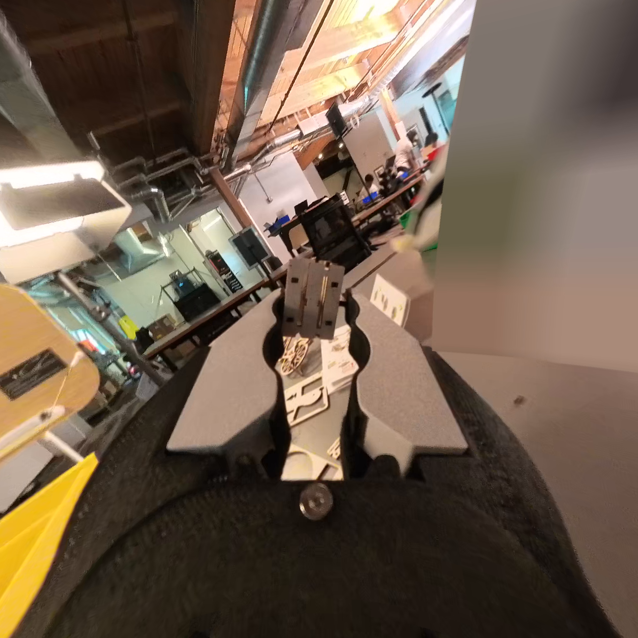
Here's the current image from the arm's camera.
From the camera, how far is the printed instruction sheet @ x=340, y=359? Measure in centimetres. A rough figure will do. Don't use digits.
Thirty-nine centimetres.
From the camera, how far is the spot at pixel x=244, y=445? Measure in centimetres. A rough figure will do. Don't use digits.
Six centimetres.
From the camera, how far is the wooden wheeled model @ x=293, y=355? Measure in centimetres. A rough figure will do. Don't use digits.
Forty-seven centimetres.
